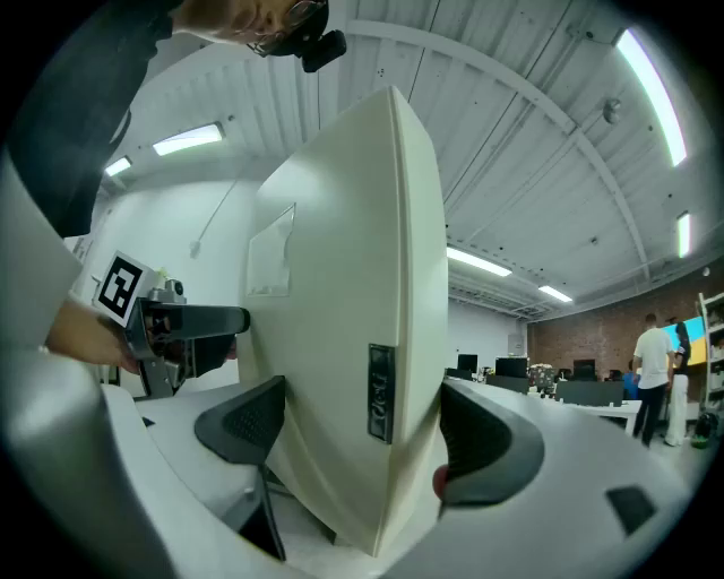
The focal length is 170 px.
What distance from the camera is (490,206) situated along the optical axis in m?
1.599

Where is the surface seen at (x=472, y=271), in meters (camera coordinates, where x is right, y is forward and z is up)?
(2.236, 3.101, 0.355)

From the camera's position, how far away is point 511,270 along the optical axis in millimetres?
1979

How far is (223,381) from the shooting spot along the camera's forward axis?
1.033 m

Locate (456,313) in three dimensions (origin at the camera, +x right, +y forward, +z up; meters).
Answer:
(2.637, 4.387, -0.681)

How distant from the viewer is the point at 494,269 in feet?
6.676

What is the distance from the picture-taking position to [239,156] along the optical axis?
4.634 ft

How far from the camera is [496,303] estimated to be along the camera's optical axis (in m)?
4.315

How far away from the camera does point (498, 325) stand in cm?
450.3

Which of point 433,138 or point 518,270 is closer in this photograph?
point 433,138

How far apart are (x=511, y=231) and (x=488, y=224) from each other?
39.1 centimetres

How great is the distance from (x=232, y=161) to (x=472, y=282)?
454.0 centimetres

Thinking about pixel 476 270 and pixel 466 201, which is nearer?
pixel 466 201

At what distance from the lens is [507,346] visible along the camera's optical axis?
436.6 cm

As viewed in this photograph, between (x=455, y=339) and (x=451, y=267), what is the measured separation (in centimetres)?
225.7

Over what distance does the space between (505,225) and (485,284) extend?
1.981 metres

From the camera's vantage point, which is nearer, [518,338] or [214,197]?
[214,197]

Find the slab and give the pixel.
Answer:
[339, 339]
